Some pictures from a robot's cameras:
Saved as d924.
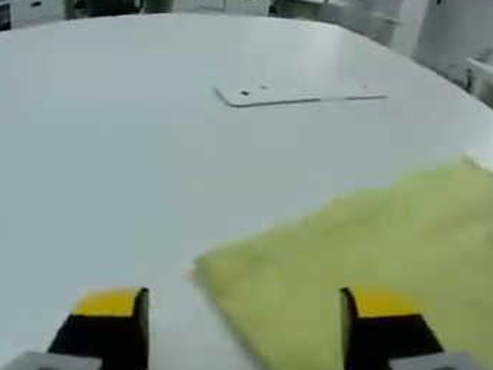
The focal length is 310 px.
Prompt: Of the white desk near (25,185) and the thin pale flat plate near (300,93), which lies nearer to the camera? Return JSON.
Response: {"answer": "white desk"}

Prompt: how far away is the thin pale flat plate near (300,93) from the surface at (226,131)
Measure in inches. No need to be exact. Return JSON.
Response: {"answer_in": 6}

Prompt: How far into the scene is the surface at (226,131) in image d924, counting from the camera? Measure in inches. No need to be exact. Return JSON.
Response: {"answer_in": 12}

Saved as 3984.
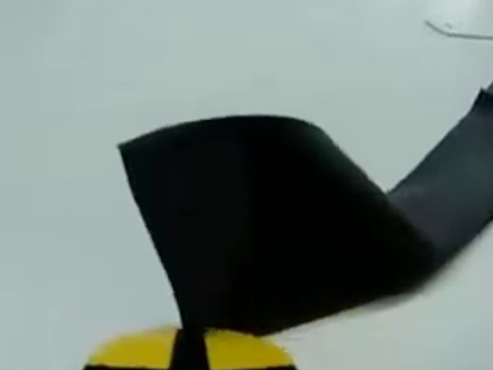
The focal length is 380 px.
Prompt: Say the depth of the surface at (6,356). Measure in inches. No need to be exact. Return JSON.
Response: {"answer_in": 5}

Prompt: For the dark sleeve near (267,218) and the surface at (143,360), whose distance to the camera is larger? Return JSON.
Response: {"answer": "dark sleeve near (267,218)"}

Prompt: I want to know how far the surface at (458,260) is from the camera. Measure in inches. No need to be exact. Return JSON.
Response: {"answer_in": 7}

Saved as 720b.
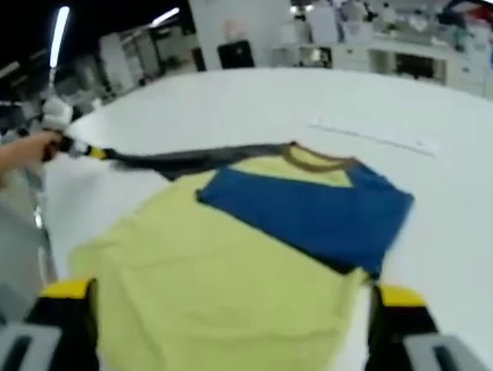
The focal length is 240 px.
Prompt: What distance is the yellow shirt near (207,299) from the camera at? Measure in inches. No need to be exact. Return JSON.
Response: {"answer_in": 9}

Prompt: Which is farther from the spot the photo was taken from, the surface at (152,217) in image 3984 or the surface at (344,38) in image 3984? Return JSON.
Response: {"answer": "surface at (344,38) in image 3984"}

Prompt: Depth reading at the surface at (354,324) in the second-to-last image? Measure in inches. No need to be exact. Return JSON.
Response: {"answer_in": 6}

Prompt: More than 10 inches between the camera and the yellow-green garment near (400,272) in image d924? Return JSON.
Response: {"answer": false}

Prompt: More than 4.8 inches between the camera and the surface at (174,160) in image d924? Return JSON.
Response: {"answer": true}

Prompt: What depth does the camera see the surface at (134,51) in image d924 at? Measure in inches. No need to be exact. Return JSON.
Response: {"answer_in": 18}

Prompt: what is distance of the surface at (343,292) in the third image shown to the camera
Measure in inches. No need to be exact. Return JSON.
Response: {"answer_in": 8}

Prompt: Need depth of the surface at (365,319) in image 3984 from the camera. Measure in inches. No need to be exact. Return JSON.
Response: {"answer_in": 6}

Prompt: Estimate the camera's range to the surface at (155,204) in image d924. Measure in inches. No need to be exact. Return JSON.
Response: {"answer_in": 8}

